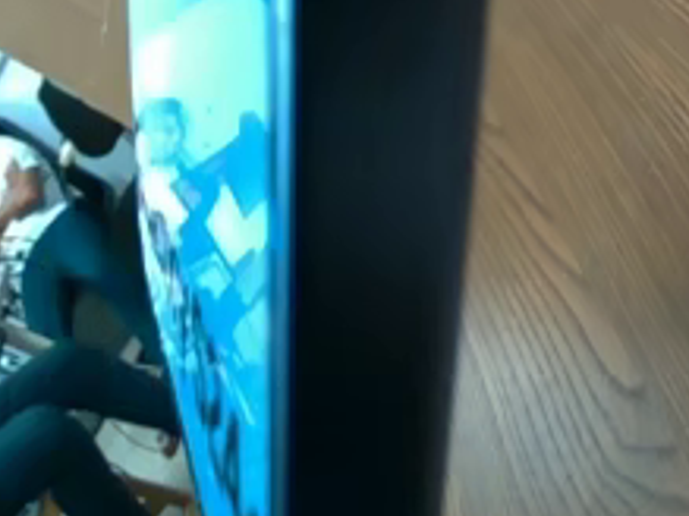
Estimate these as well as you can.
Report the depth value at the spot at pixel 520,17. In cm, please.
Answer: ~74.7 cm.
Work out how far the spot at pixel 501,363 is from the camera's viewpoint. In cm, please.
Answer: ~55.3 cm.
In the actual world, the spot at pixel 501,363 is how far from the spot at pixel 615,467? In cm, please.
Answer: ~12.0 cm.
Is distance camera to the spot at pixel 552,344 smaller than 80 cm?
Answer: Yes.
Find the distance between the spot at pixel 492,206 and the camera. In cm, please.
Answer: ~64.6 cm.
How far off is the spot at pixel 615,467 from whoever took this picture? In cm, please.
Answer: ~44.2 cm.
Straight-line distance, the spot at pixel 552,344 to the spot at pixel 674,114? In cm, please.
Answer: ~13.3 cm.
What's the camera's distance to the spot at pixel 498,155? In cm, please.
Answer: ~67.1 cm.
